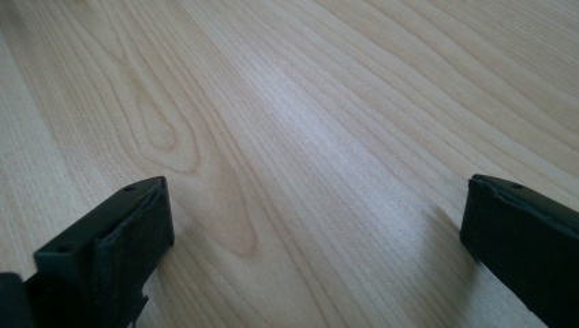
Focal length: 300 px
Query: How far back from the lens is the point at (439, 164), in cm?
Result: 10.7 cm
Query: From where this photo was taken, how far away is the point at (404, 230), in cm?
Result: 9.6 cm
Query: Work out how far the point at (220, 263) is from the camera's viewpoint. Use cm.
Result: 9.2 cm
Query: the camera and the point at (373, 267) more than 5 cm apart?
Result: yes
